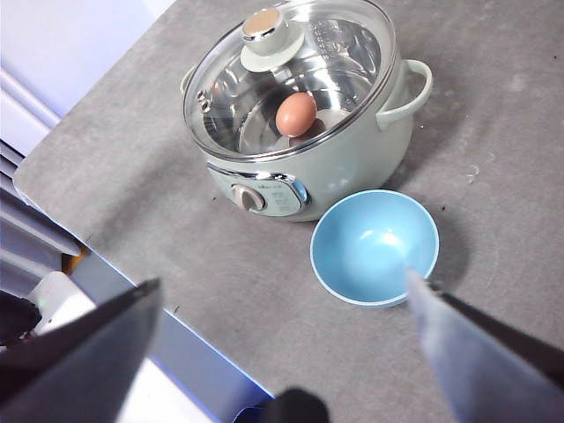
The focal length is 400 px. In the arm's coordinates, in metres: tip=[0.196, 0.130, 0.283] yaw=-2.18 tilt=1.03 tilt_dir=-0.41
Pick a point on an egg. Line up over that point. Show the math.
Egg: pixel (297, 115)
Spot straight below the gripper: (384, 419)
Offset right in the image ≈ -0.047 m
Offset up in the image ≈ 0.299 m
Image right, in the arm's axes = (cos(yaw), sin(yaw)) = (cos(-2.18), sin(-2.18)) = (-0.572, -0.820)
Image up, in the arm's axes = (-sin(yaw), cos(yaw)) = (0.820, -0.572)
Move = offset right · image right + offset up · image up = -0.047 · (-0.572, -0.820) + 0.299 · (0.820, -0.572) = (0.272, -0.132) m
Target = tip + move = (0.196, 0.130) + (0.272, -0.132) = (0.468, -0.002) m
Length of the move = √(0.272² + (-0.132)²) = 0.302 m
Lined up to begin with (within 0.02 m)? 0.302 ≥ 0.02, so no
